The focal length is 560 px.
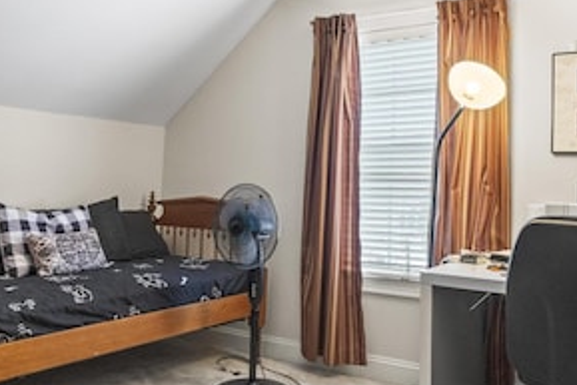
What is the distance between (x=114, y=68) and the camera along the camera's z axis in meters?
3.74

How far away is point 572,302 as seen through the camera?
183 cm

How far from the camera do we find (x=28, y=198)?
368cm

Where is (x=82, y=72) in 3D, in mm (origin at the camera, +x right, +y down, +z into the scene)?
(-1290, -748, 3632)

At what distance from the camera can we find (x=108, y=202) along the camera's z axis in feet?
12.9

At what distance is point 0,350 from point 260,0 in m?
2.66

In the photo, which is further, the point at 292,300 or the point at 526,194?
the point at 292,300

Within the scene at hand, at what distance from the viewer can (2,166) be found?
354 centimetres

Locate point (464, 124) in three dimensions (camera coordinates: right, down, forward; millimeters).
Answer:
(964, -365, 3060)

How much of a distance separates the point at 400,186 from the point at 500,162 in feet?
2.14

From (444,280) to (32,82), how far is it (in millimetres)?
2681

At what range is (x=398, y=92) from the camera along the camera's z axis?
3.44m

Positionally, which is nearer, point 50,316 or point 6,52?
point 50,316

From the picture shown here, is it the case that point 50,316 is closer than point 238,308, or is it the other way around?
point 50,316

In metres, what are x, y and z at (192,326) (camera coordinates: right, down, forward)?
(-0.54, 0.77, 3.21)

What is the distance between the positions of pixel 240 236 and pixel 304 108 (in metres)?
1.13

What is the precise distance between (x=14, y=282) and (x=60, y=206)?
106 cm

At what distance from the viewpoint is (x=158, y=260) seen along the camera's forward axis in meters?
3.83

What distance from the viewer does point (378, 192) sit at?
3.47 metres

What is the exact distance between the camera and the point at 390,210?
3.43 meters

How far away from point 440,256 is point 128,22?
7.52ft
